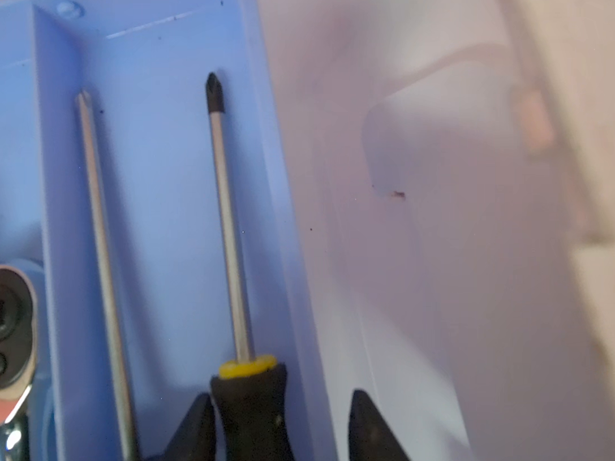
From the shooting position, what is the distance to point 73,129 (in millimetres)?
120

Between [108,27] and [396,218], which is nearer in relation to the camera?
[108,27]

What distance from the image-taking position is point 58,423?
99mm

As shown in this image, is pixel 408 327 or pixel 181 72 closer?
pixel 181 72

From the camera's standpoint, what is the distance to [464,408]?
231mm

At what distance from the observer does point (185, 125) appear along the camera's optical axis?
0.13 metres

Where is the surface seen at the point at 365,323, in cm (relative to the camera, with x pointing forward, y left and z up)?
(23.7, -3.3, -5.1)

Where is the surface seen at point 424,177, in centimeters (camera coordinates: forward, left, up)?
(24.3, -7.2, 3.2)

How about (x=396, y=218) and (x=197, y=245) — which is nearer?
(x=197, y=245)

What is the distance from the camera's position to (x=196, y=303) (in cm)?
12.4

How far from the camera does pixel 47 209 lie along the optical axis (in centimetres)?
10.7

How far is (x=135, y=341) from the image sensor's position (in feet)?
0.41

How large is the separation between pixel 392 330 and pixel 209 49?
179 mm

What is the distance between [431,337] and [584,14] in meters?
0.21

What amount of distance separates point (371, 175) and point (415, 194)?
0.03 m

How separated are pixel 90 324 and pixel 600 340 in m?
0.26

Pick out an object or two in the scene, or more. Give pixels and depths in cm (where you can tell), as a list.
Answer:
- black-handled screwdriver (258,446): 9.1 cm
- white lid (487,270)
- top tray (152,34): 13.0 cm

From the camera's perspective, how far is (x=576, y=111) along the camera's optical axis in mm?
240
